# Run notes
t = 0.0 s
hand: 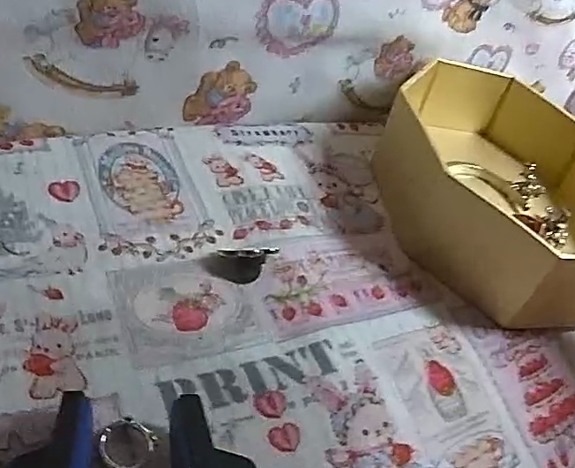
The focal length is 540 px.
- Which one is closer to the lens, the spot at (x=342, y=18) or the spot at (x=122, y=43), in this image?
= spot at (x=122, y=43)
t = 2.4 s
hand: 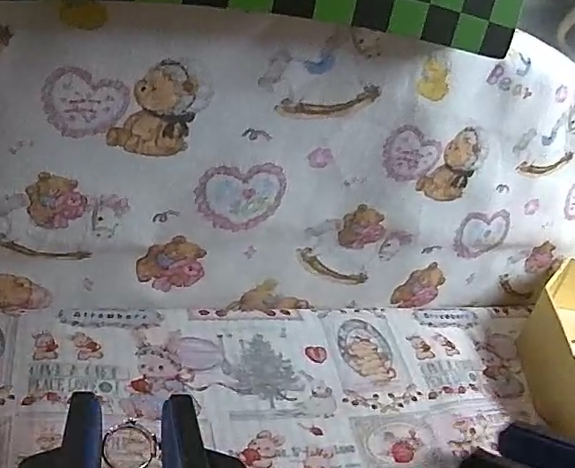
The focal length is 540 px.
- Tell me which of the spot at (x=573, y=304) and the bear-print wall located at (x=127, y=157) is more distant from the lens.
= spot at (x=573, y=304)
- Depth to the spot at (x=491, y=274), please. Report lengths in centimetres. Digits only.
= 29.5
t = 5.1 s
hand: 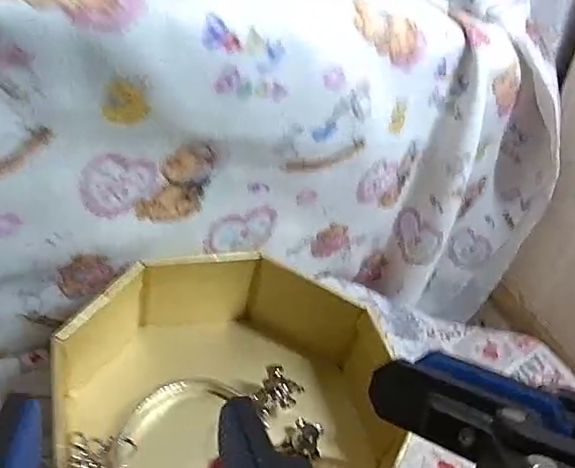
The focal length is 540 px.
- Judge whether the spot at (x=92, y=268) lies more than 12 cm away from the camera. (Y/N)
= Y
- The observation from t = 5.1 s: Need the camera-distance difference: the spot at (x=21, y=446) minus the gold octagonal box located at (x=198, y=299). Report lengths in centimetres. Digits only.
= -13.9
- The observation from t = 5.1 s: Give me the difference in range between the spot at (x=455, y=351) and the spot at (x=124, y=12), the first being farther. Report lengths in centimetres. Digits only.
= 17.4
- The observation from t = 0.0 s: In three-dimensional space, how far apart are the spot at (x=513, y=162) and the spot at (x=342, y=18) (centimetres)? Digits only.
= 12.9
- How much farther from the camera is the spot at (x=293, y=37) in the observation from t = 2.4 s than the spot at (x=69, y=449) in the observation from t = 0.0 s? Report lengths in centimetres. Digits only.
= 9.2
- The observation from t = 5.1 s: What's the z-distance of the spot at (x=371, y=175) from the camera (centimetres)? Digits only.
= 25.5
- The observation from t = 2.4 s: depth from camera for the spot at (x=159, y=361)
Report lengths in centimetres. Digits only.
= 21.2
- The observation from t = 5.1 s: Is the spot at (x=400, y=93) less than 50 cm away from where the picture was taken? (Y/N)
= Y
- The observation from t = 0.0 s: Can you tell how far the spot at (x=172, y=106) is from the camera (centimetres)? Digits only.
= 20.0
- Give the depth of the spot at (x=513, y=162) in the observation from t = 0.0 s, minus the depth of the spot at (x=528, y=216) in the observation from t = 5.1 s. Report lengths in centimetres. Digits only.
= -7.0
